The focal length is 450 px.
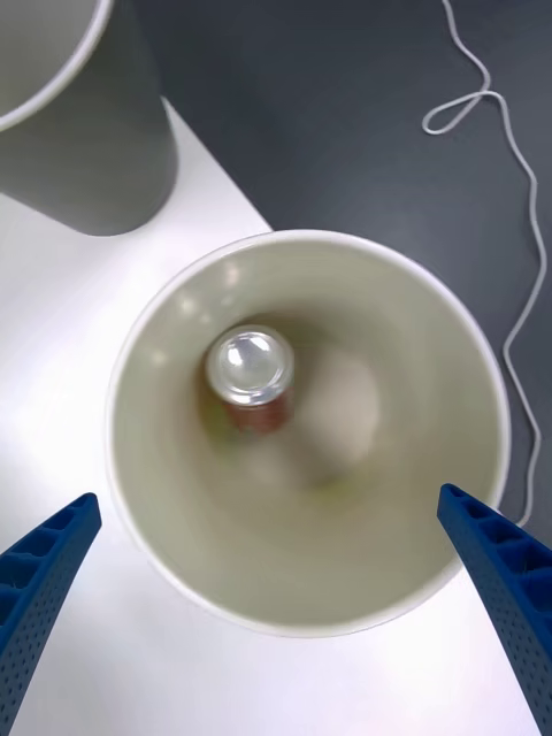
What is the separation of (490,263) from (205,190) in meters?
0.338

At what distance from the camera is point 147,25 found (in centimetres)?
53.1

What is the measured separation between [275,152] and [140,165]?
0.635 ft

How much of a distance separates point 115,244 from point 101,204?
0.100m

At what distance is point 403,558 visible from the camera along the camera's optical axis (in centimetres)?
25.5

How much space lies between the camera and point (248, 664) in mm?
466

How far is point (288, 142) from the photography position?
52.3 centimetres

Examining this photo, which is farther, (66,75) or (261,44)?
(261,44)

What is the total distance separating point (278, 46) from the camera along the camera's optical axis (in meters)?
0.532

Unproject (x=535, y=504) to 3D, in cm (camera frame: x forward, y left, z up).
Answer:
(50.5, -29.8, -15.0)

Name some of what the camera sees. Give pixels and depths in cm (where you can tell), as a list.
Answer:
- can [250, 370]
- green bin [148, 483]: 27.0 cm

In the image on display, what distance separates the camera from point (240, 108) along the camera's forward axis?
522 mm

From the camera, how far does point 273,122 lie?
0.524 meters

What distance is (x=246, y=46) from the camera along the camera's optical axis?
53.1cm

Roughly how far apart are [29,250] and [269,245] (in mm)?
394

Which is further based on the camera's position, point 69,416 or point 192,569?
point 69,416

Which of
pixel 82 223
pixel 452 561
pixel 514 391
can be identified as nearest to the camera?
pixel 452 561

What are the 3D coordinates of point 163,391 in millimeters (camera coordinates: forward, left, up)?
(300, 71, -13)
